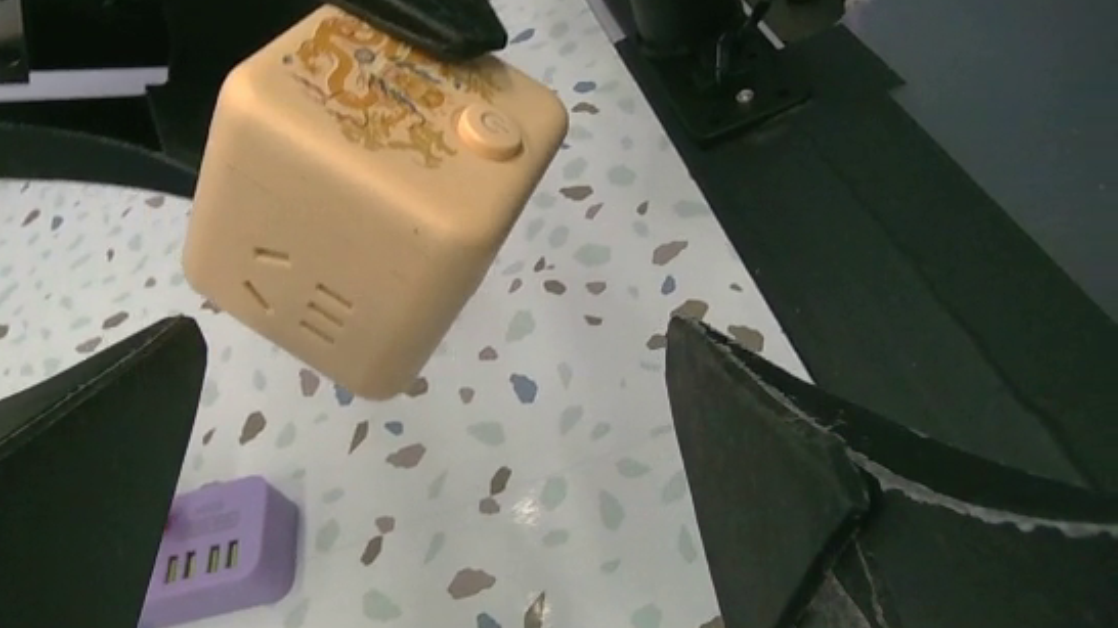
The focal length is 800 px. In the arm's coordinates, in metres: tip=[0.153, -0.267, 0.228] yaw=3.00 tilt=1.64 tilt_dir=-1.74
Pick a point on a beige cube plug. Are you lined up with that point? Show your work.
Beige cube plug: at (369, 174)
Where the gripper would land if it went straight down: (431, 334)
Offset right in the image ≈ 0.004 m
Offset up in the image ≈ 0.009 m
Image right, in the arm's axes = (cos(yaw), sin(yaw)) = (cos(3.00), sin(3.00)) = (-0.990, 0.141)
Image up, in the arm's axes = (-sin(yaw), cos(yaw)) = (-0.141, -0.990)
Move = offset right · image right + offset up · image up = 0.004 · (-0.990, 0.141) + 0.009 · (-0.141, -0.990) = (-0.005, -0.008) m
New position = tip + move = (0.153, -0.267) + (-0.005, -0.008) = (0.148, -0.275) m
Length of the move = √((-0.005)² + (-0.008)²) = 0.009 m
Lined up (within 0.02 m)? 0.009 < 0.02, so yes
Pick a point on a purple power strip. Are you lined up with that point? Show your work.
Purple power strip: at (228, 555)
Where the gripper would land if it went straight down: (431, 334)
Offset right in the image ≈ -0.184 m
Offset up in the image ≈ 0.057 m, ignoring height (the point only appears below the landing spot because of the viewpoint)
Image right, in the arm's axes = (cos(yaw), sin(yaw)) = (cos(3.00), sin(3.00)) = (-0.990, 0.141)
Image up, in the arm's axes = (-sin(yaw), cos(yaw)) = (-0.141, -0.990)
Move = offset right · image right + offset up · image up = -0.184 · (-0.990, 0.141) + 0.057 · (-0.141, -0.990) = (0.174, -0.082) m
New position = tip + move = (0.153, -0.267) + (0.174, -0.082) = (0.327, -0.349) m
Length of the move = √(0.174² + (-0.082)²) = 0.192 m
Lined up (within 0.02 m)? 0.192 ≥ 0.02, so no
